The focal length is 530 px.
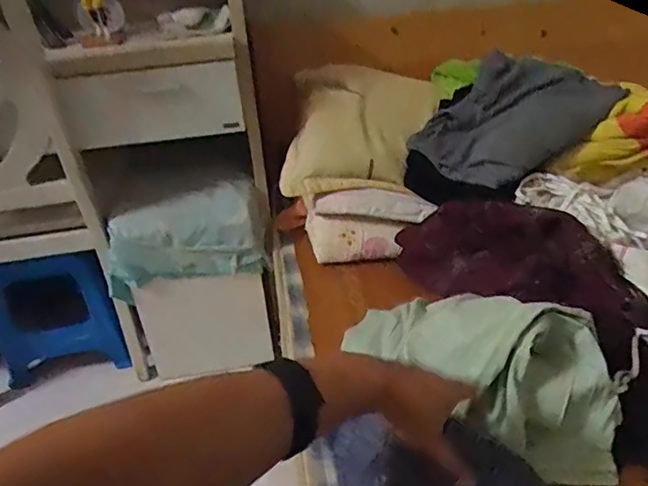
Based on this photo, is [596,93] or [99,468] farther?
[596,93]

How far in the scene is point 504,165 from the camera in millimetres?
914

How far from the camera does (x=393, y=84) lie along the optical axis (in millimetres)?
1260

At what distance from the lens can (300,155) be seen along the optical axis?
3.509 ft

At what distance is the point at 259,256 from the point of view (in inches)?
45.19

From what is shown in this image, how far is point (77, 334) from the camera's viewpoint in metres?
1.22

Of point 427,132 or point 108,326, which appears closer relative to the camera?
point 427,132

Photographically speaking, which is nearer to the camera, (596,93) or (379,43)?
(596,93)

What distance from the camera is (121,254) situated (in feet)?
3.44

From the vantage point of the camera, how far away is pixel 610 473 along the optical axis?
64.6cm

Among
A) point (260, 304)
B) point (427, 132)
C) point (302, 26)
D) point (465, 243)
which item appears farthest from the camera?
point (302, 26)

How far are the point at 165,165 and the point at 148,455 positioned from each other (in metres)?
0.89

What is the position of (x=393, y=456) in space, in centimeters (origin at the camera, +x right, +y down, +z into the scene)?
(6.2, 18.9, 47.4)

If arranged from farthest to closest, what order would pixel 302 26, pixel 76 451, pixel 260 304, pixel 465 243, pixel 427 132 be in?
pixel 302 26, pixel 260 304, pixel 427 132, pixel 465 243, pixel 76 451

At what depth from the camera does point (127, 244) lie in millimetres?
1034

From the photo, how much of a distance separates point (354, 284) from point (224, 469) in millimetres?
746

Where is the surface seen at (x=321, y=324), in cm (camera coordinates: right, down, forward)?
(-0.4, 15.5, 101.9)

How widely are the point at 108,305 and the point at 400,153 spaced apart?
0.72 meters

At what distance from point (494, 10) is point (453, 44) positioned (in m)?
0.13

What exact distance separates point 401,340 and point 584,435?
251 millimetres

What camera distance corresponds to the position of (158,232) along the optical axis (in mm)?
1063

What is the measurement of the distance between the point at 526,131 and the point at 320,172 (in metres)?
0.39

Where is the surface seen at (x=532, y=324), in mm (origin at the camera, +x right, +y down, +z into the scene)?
(253, 99, 648)
